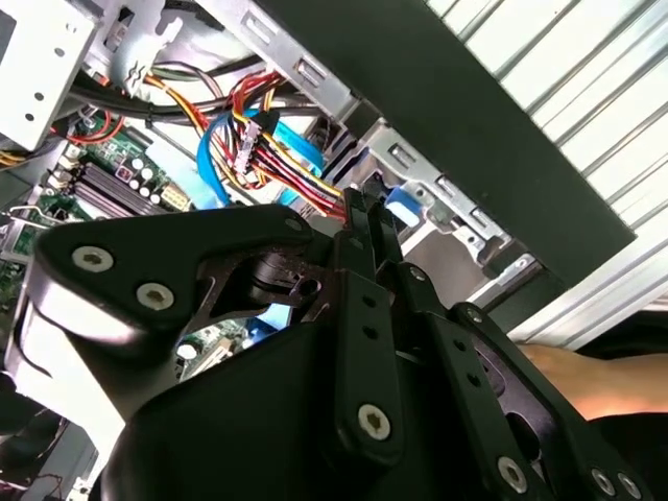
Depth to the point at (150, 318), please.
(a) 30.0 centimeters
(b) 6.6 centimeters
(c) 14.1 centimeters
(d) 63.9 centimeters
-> (b)
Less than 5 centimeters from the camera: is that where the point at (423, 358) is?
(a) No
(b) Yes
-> (a)
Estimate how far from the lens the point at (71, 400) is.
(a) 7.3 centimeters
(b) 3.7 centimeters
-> (a)
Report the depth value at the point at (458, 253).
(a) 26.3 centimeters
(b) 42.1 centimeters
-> (a)
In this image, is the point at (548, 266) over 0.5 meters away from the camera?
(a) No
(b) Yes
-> (a)
